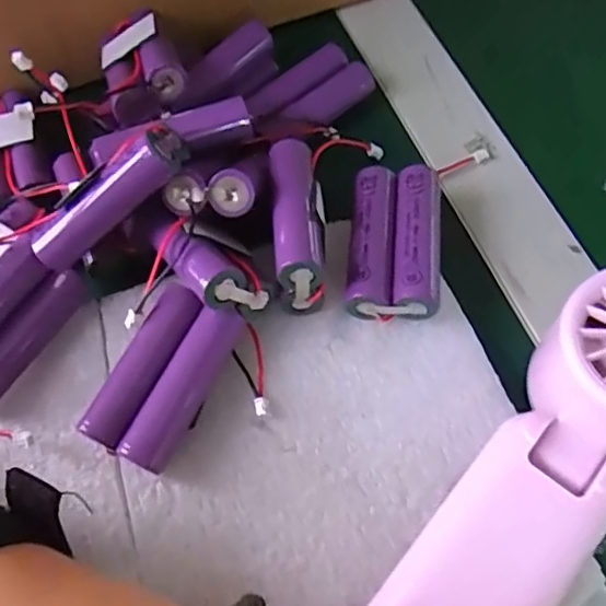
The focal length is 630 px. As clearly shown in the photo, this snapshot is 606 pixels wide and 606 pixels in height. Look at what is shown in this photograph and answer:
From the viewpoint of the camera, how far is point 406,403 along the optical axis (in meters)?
0.240

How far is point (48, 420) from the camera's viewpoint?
24.8cm

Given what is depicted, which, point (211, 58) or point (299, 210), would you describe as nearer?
point (299, 210)

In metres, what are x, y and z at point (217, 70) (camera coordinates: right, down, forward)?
(-0.041, -0.112, 0.306)

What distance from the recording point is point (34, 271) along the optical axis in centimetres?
25.5

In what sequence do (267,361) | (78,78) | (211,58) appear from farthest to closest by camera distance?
(78,78) > (211,58) > (267,361)

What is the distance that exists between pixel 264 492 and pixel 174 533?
0.114ft

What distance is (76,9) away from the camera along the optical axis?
10.70 inches

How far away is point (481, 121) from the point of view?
1.031 feet

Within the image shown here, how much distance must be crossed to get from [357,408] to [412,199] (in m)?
0.088

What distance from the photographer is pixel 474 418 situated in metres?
0.236

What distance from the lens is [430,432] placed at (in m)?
0.234

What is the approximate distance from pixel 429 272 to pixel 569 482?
0.291 ft

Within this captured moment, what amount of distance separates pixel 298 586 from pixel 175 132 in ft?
0.580

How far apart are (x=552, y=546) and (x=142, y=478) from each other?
0.141 metres

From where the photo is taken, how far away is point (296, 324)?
259 mm

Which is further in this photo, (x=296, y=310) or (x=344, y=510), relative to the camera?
(x=296, y=310)

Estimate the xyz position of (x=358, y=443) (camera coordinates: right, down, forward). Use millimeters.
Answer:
(21, 52, 236)

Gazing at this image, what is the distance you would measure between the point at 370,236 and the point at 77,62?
0.203 meters

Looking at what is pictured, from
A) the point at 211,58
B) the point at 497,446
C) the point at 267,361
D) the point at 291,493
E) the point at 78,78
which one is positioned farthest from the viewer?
the point at 78,78

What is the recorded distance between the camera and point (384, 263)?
24.9cm

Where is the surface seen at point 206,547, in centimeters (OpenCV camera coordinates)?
(-3.4, 8.6, 22.4)
